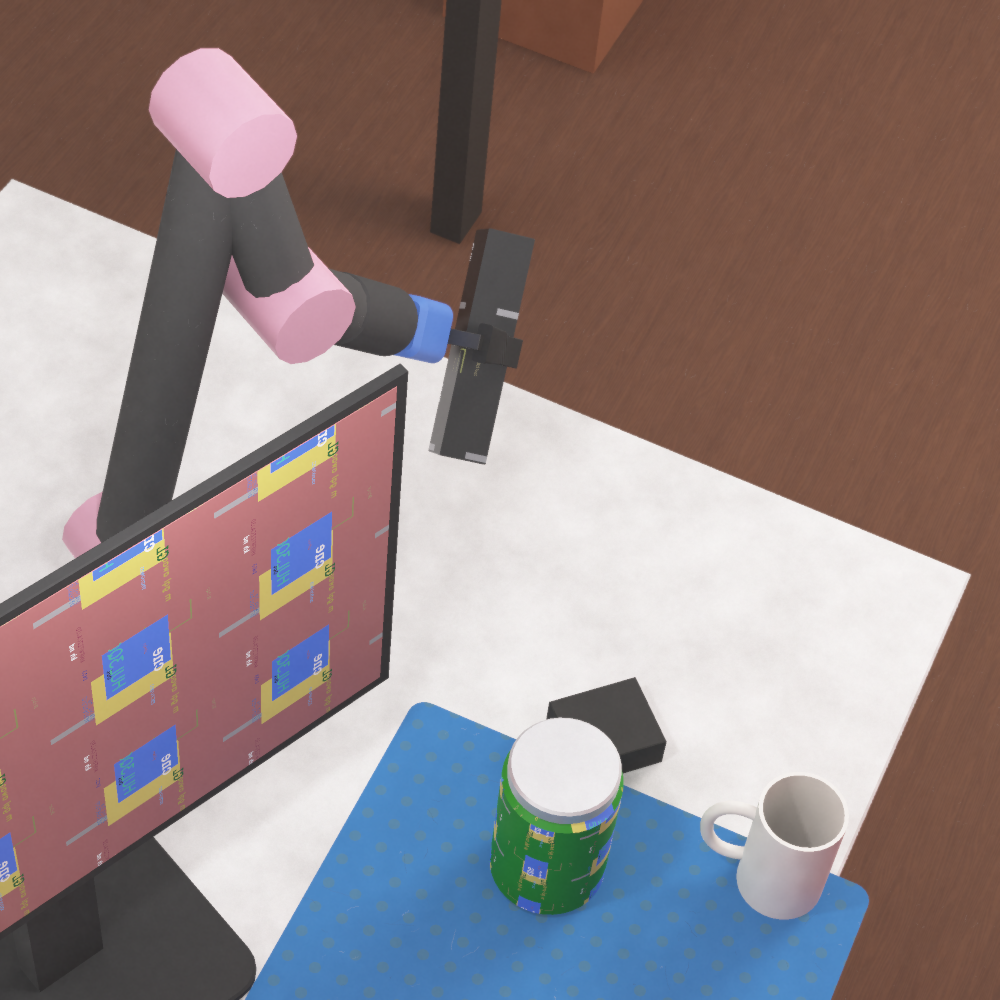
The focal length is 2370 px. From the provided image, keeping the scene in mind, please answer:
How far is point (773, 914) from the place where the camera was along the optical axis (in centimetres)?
177.7

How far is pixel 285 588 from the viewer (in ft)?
4.988

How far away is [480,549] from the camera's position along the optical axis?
1.969 m

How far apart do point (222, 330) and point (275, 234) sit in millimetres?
525

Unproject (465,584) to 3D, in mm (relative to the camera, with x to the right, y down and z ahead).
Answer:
(-28, 69, 1946)

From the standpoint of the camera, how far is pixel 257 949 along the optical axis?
1.736m

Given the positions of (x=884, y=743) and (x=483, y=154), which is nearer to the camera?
(x=884, y=743)

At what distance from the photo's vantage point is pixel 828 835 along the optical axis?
1.765 meters

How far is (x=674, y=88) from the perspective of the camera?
3.561 metres

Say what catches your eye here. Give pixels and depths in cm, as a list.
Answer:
- mug [777,863]: 172.1 cm

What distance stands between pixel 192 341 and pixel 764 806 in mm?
541

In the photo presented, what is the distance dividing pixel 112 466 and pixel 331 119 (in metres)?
1.820

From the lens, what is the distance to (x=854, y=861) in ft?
9.142

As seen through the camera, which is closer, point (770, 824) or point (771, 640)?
point (770, 824)

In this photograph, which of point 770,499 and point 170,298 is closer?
point 170,298

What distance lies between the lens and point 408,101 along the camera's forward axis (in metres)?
3.502

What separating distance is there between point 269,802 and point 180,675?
333mm

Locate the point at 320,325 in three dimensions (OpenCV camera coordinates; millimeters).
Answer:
(-124, -121, 1635)
